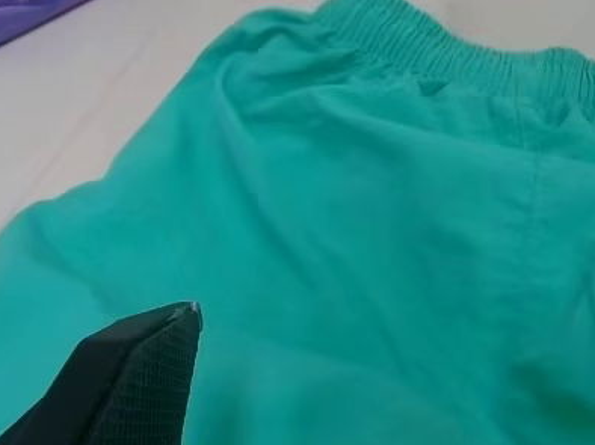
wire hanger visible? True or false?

False.

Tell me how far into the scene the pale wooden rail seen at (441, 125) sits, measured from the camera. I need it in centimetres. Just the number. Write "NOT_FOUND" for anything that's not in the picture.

NOT_FOUND

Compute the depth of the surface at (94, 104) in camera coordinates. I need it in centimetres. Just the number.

35.1

